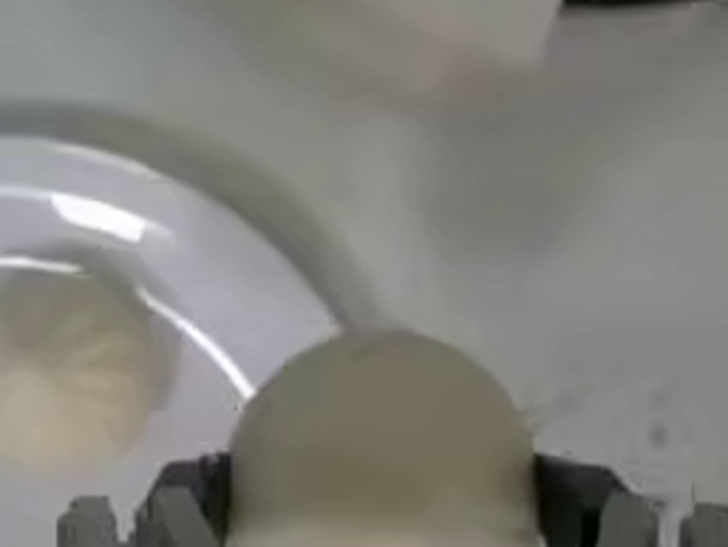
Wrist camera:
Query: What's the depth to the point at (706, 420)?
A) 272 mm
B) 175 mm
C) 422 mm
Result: C) 422 mm
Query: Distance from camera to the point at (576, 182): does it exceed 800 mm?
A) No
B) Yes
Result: A) No
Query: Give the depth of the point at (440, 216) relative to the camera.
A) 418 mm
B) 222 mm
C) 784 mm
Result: A) 418 mm
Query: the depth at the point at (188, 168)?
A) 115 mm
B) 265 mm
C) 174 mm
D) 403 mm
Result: D) 403 mm
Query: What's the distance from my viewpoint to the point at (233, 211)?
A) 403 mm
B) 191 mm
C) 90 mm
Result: A) 403 mm
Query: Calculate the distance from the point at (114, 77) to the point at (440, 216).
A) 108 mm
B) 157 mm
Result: B) 157 mm
